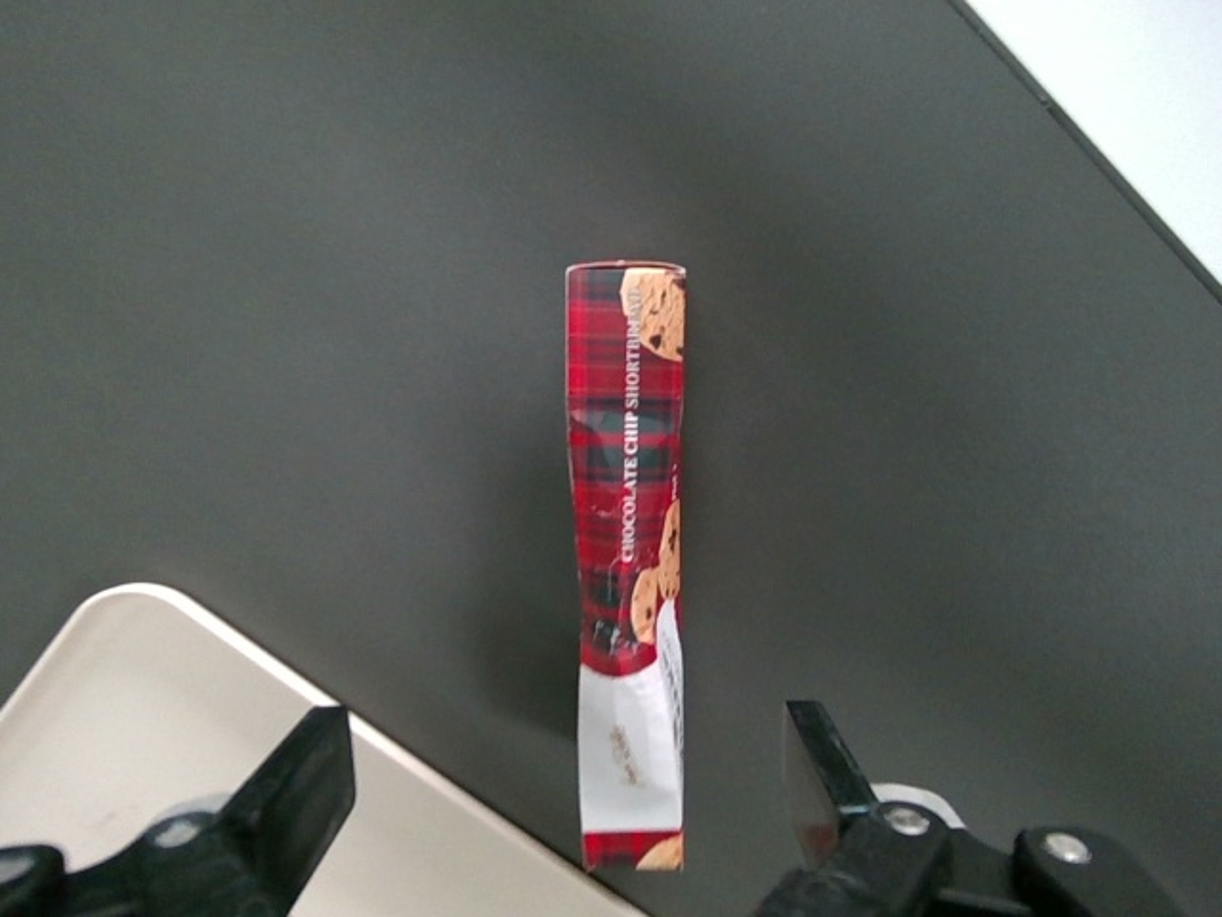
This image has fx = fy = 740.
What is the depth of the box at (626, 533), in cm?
28.6
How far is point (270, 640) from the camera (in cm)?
36.3
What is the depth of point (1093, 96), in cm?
32.3
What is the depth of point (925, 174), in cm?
32.8
